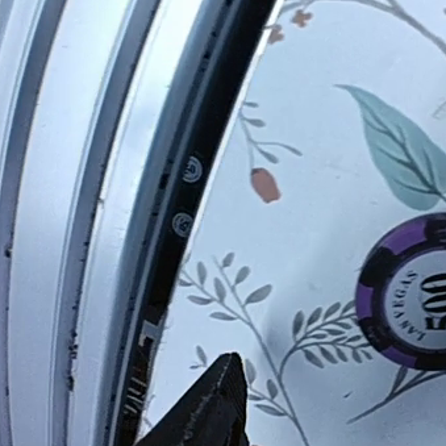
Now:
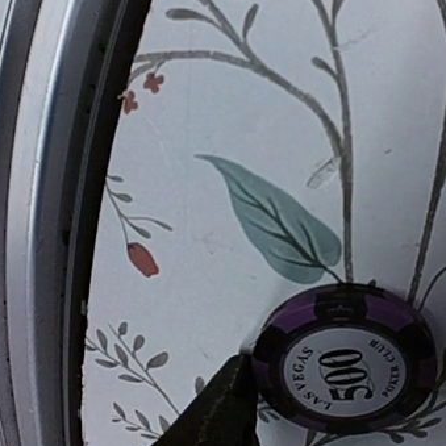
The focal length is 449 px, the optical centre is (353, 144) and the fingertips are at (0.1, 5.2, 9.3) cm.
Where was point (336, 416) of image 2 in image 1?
[427, 348]
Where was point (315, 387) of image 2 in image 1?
[412, 315]
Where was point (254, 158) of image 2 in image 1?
[388, 90]
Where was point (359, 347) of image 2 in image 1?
out of view
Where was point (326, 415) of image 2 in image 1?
[418, 346]
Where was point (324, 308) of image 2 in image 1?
[433, 229]
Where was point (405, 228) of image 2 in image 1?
out of view
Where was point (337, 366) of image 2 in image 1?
[437, 292]
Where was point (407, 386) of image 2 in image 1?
out of view
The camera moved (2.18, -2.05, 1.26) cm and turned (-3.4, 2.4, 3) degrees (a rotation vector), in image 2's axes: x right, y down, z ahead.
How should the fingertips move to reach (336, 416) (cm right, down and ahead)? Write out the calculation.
Match in image 1: (427, 348)
Lens distortion: too large to triangulate
Estimated depth ≈ 8.9 cm
Right of the camera ≈ -0.4 cm
Down from the camera ≈ 6.1 cm
From the fingertips = (right, down, depth) − fingertips = (-0.4, 6.1, 8.9) − (0.1, 5.2, 9.3) = (-0.5, 0.9, -0.4) cm
Between the fingers? yes
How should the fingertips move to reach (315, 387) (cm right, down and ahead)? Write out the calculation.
Match in image 1: (412, 315)
Lens distortion: too large to triangulate
Estimated depth ≈ 8.7 cm
Right of the camera ≈ -0.8 cm
Down from the camera ≈ 5.2 cm
From the fingertips = (right, down, depth) − fingertips = (-0.8, 5.2, 8.7) − (0.1, 5.2, 9.3) = (-0.9, 0.0, -0.6) cm
Between the fingers? yes
